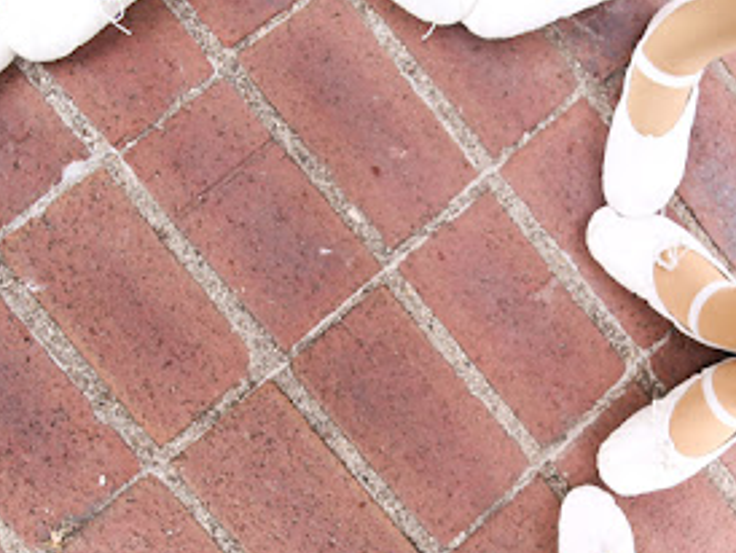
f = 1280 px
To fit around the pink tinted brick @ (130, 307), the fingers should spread 9.9 cm.
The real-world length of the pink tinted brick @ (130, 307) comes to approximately 18.8 cm.
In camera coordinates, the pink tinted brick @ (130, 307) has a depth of 96.0 cm.
